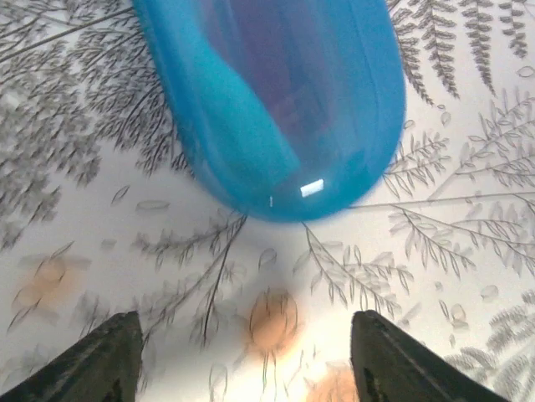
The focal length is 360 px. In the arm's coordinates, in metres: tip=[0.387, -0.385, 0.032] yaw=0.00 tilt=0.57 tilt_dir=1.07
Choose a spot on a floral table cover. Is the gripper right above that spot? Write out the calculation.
Floral table cover: at (56, 228)
Where the gripper would land: (230, 315)
Gap right in the image ≈ -0.049 m
Gap up in the image ≈ 0.028 m
Image right, in the arm's axes = (cos(yaw), sin(yaw)) = (cos(0.00), sin(0.00)) = (1.000, 0.000)
Image up, in the arm's axes = (-sin(yaw), cos(yaw)) = (0.000, 1.000)
Move = gap right · image right + gap up · image up = -0.049 · (1.000, 0.000) + 0.028 · (0.000, 1.000) = (-0.049, 0.028) m
Target = tip + move = (0.387, -0.385) + (-0.049, 0.028) = (0.338, -0.357) m
Distance to move = √((-0.049)² + 0.028²) = 0.056 m
Lined up (within 0.02 m)? 0.056 ≥ 0.02, so no
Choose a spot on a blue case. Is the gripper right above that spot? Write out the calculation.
Blue case: at (280, 69)
Where the gripper would land: (230, 315)
Gap right in the image ≈ 0.002 m
Gap up in the image ≈ 0.062 m
Image right, in the arm's axes = (cos(yaw), sin(yaw)) = (cos(0.00), sin(0.00)) = (1.000, 0.000)
Image up, in the arm's axes = (-sin(yaw), cos(yaw)) = (0.000, 1.000)
Move = gap right · image right + gap up · image up = 0.002 · (1.000, 0.000) + 0.062 · (0.000, 1.000) = (0.002, 0.062) m
Target = tip + move = (0.387, -0.385) + (0.002, 0.062) = (0.389, -0.323) m
Distance to move = √(0.002² + 0.062²) = 0.062 m
Lined up (within 0.02 m)? 0.062 ≥ 0.02, so no
